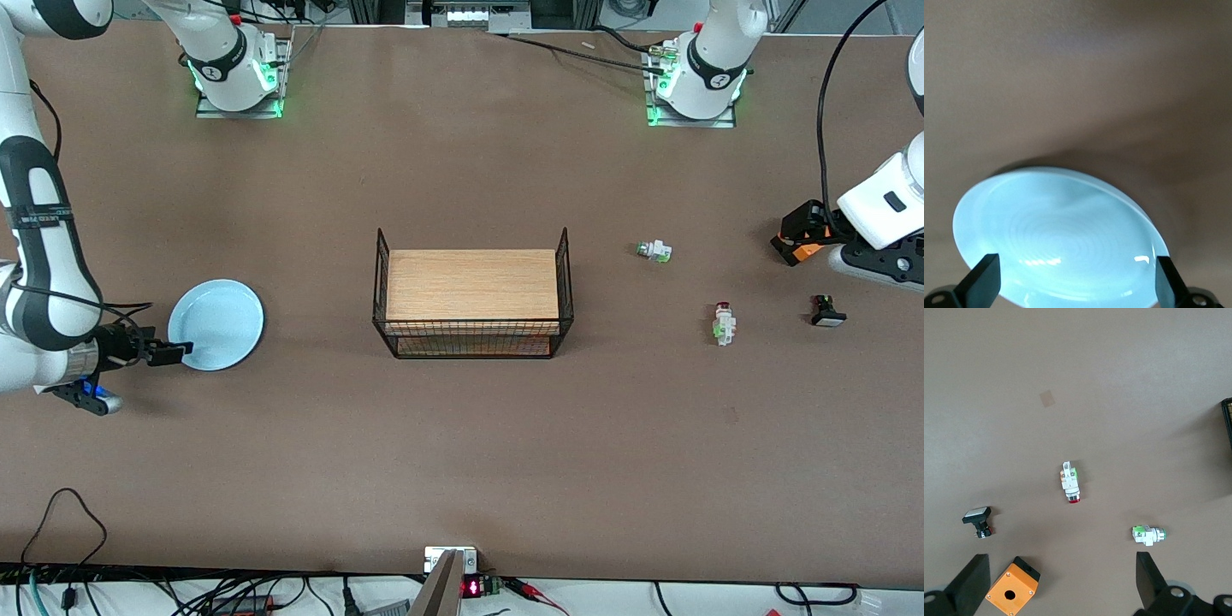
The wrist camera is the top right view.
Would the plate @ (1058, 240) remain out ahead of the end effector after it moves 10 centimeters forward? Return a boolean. false
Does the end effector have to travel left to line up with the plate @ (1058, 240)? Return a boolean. true
